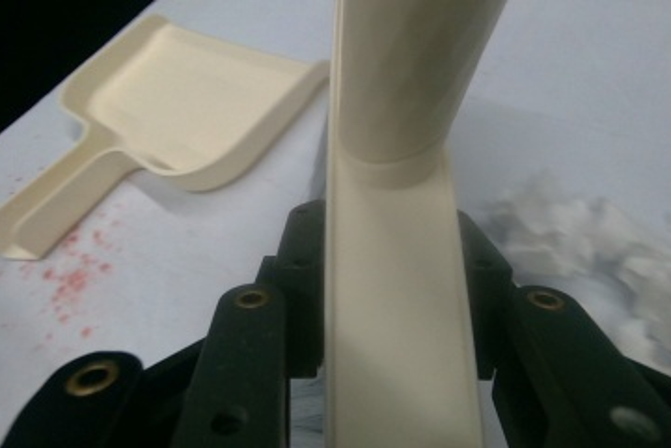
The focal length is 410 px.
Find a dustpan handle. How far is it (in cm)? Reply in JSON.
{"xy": [25, 226], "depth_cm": 20.0}
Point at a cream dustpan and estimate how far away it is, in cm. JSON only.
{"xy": [181, 99], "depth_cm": 25.5}
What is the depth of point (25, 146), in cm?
27.9
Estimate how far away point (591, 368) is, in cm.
5.6
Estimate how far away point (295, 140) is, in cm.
20.7
